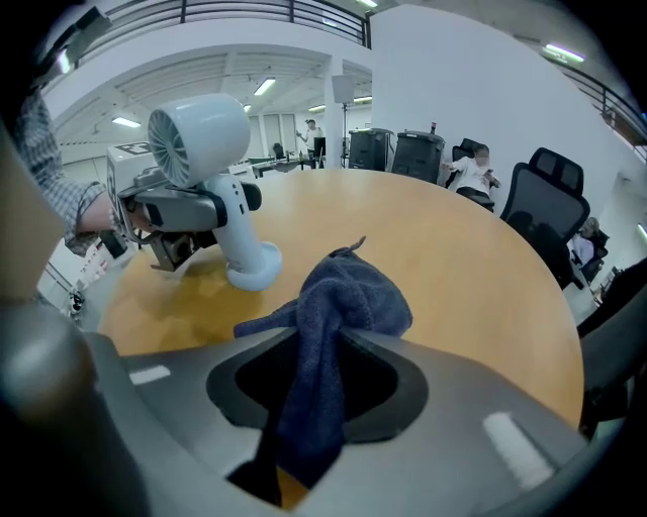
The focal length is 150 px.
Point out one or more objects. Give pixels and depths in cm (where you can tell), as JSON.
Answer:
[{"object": "fan", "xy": [208, 146]}, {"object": "cloth", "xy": [345, 292], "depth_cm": 10.1}]

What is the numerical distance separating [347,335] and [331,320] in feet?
0.05

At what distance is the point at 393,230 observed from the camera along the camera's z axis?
0.27 metres

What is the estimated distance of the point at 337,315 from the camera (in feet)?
0.33

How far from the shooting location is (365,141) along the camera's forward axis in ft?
5.79

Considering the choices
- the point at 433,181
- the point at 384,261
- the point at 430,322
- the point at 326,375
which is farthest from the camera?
the point at 433,181

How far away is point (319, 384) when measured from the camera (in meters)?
0.09

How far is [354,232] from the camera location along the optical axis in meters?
0.27

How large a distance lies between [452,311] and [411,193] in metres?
0.43

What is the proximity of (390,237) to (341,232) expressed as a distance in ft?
0.28

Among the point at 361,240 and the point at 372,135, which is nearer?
the point at 361,240

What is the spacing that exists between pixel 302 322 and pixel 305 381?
40 mm

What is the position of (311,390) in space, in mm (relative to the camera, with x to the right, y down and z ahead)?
(-7, 86, 84)

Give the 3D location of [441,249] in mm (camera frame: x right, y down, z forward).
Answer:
(202, -18, 223)

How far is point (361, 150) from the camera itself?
74.36 inches

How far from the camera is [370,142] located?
172.2 centimetres

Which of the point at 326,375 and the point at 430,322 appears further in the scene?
the point at 430,322

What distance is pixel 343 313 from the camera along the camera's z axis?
9.9 centimetres
